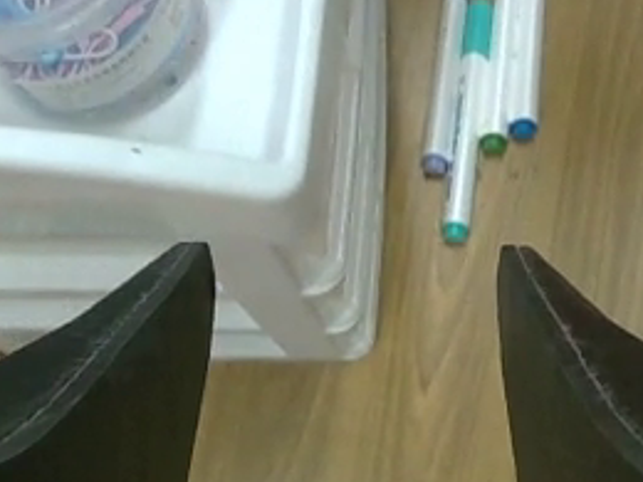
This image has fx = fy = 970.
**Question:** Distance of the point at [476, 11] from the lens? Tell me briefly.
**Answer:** From the viewpoint of this photo, the point at [476, 11] is 0.47 m away.

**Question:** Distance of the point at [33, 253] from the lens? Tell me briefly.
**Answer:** From the viewpoint of this photo, the point at [33, 253] is 0.29 m away.

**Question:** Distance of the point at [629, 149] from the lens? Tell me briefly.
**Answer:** From the viewpoint of this photo, the point at [629, 149] is 0.45 m away.

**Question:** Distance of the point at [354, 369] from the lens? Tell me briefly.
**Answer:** From the viewpoint of this photo, the point at [354, 369] is 0.44 m away.

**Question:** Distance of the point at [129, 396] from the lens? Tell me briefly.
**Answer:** From the viewpoint of this photo, the point at [129, 396] is 0.10 m away.

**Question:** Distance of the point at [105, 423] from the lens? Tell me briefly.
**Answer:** From the viewpoint of this photo, the point at [105, 423] is 0.10 m away.

